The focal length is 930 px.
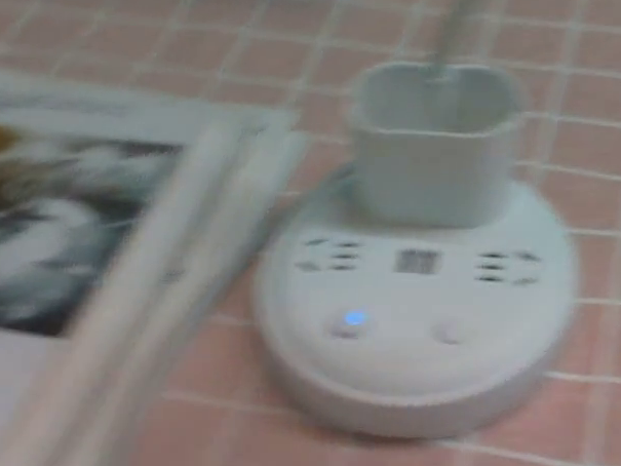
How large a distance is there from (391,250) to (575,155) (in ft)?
0.407

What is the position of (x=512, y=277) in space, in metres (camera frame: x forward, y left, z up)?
(0.374, -0.082, -0.019)

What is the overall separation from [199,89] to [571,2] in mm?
221

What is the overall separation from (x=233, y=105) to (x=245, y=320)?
0.142 metres

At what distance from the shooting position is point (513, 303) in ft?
1.199

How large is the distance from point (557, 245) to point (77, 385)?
19.8cm

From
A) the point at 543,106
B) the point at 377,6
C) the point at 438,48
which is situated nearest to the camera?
the point at 438,48

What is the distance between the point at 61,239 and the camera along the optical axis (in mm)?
412

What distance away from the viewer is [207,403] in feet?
1.279

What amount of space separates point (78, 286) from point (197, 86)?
0.167 m

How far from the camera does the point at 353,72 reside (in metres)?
0.514

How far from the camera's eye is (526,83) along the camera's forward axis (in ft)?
1.612

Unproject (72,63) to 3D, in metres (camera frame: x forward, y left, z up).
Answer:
(0.550, 0.133, 0.097)

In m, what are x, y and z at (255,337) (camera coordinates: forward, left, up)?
(0.409, 0.023, -0.045)

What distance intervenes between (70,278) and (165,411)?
2.61 inches

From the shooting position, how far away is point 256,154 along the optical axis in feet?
1.542

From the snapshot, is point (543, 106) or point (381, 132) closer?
point (381, 132)

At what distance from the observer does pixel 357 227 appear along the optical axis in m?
0.403

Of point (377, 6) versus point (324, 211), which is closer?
point (324, 211)

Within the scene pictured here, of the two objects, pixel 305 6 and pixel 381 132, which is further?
pixel 305 6

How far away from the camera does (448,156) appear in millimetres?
364

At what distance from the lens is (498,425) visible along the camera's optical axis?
36.3cm

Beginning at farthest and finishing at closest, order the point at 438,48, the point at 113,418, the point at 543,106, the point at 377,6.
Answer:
the point at 377,6, the point at 543,106, the point at 113,418, the point at 438,48
